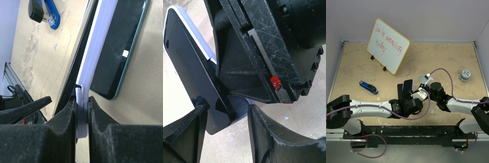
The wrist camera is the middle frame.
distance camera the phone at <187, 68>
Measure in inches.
Depth: 6.5 inches.

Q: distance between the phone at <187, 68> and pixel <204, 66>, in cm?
3.6 centimeters

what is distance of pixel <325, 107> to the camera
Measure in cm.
The camera is 20.3 centimeters from pixel <325, 107>.

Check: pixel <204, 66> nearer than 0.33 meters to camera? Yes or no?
yes

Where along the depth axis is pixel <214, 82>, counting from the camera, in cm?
It's roughly 13.8 centimeters from the lens.

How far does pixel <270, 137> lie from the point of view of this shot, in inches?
Looks like 2.8 inches.

